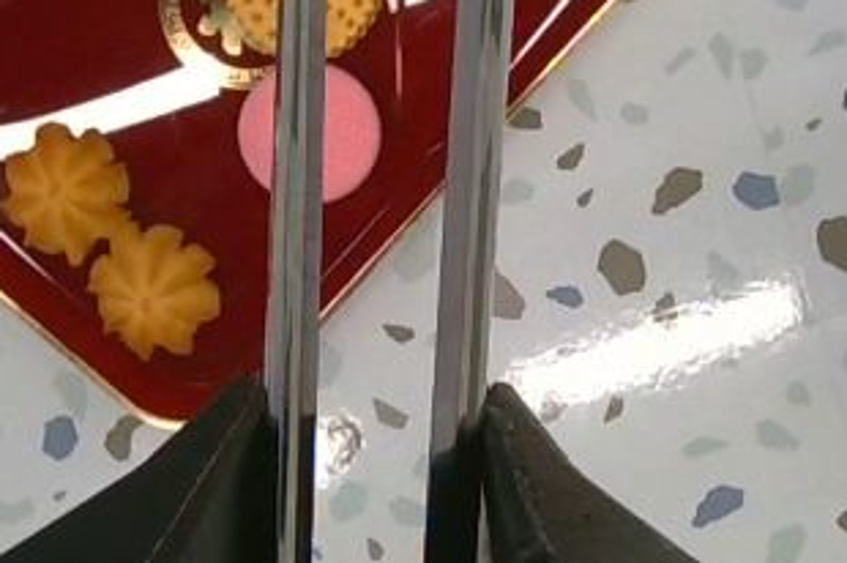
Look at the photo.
Which side of the image centre has room free of the orange cookie @ (66, 198), right or left?
(A) left
(B) right
(B)
Someone directly in front of the camera, looking back at it, wants to face the orange cookie @ (66, 198). Should they turn right or left?
(A) left
(B) right
(B)
